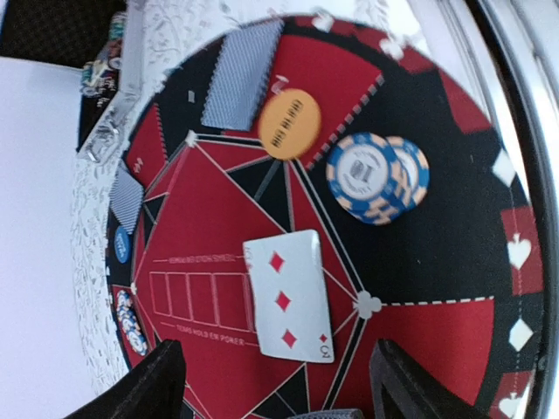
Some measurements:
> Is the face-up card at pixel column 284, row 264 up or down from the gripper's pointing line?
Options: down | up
down
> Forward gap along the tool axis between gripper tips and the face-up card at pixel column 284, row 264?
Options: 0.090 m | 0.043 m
0.090 m
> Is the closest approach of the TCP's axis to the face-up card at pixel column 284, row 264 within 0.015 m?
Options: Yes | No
No
